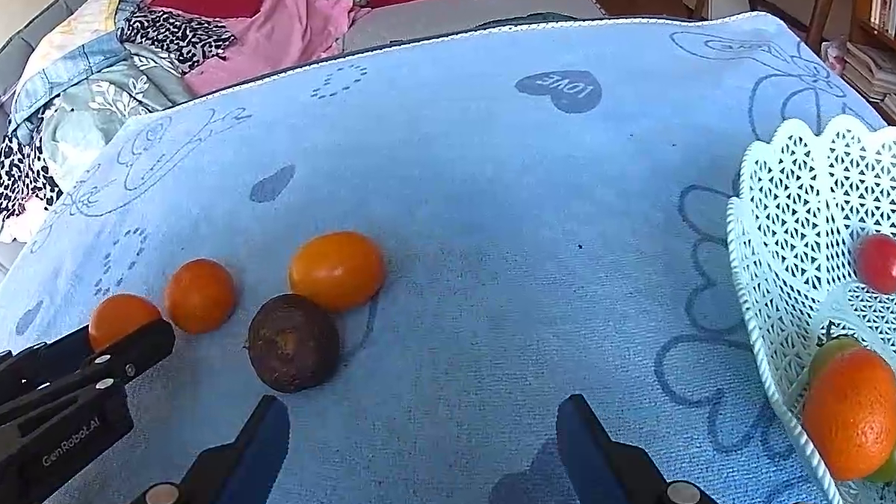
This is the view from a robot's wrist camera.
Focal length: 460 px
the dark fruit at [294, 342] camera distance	18 centimeters
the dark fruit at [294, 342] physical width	4 centimeters
